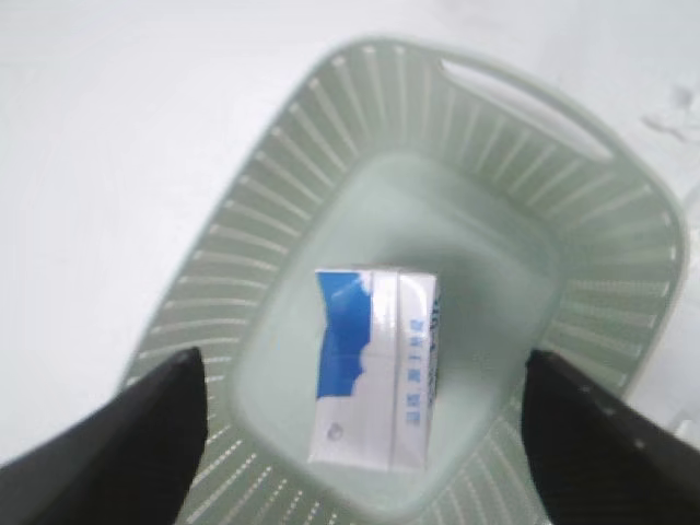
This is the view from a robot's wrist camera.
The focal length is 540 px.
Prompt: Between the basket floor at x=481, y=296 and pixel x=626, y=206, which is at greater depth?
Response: For the basket floor at x=481, y=296 versus pixel x=626, y=206, the deeper object is the basket floor at x=481, y=296.

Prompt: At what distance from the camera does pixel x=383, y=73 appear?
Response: The depth of pixel x=383, y=73 is 8 in.

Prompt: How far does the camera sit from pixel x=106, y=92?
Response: Pixel x=106, y=92 lies at roughly 12 in from the camera.

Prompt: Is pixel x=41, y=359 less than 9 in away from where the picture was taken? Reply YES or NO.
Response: NO

